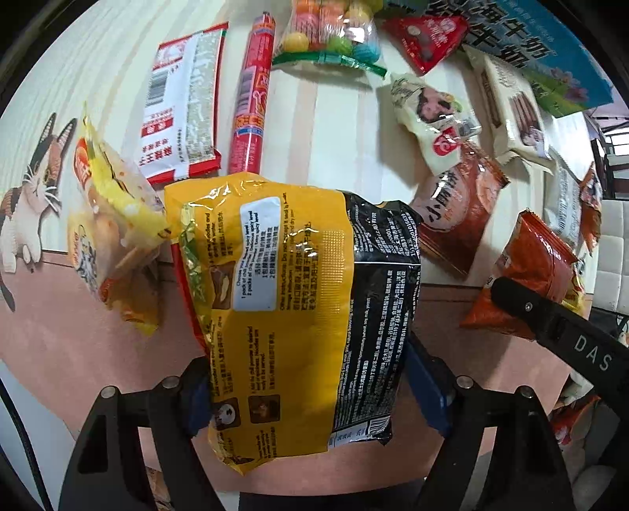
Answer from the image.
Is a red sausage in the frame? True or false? True
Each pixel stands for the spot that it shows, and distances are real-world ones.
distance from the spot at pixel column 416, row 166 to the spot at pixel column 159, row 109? ~17.1 cm
